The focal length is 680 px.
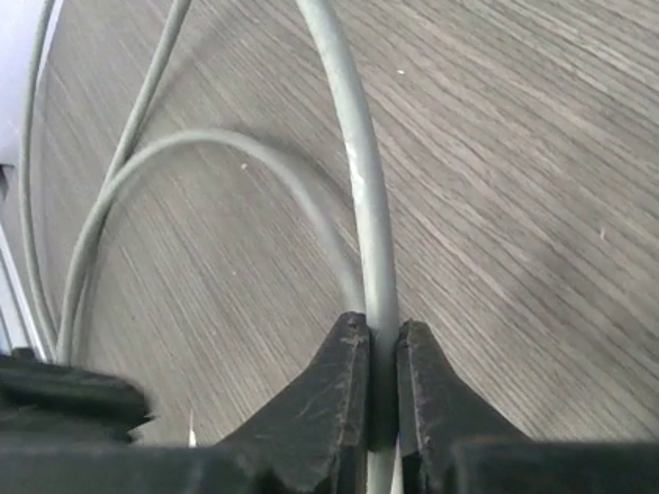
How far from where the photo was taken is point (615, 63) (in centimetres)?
16.4

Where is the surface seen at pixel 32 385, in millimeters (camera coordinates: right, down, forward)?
(-70, 33, 168)

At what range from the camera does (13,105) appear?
1.942ft

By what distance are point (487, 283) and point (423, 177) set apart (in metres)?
0.04

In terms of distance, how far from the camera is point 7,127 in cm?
60.2

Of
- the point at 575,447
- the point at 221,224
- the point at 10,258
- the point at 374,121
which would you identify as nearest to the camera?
the point at 575,447

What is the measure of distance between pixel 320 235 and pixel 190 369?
109mm

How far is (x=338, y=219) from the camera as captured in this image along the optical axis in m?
0.24

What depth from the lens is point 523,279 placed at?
181 millimetres

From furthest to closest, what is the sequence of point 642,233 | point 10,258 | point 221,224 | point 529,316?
point 10,258, point 221,224, point 529,316, point 642,233

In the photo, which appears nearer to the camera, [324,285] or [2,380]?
[2,380]

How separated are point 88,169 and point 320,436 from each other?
0.38 metres

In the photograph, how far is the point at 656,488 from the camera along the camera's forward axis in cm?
3.2

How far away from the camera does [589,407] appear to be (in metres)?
0.16

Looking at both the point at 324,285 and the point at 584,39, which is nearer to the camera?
the point at 584,39

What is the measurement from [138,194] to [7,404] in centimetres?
21.7

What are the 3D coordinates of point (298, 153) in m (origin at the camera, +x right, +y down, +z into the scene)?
(-0.011, -0.036, 0.265)

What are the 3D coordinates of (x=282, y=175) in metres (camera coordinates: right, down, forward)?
(-0.017, -0.028, 0.269)

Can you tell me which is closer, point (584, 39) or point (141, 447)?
point (141, 447)

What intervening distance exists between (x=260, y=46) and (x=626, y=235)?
0.18 m

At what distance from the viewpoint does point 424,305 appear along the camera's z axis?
0.21 metres

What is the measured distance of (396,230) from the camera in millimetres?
220

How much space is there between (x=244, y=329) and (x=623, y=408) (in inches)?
6.55
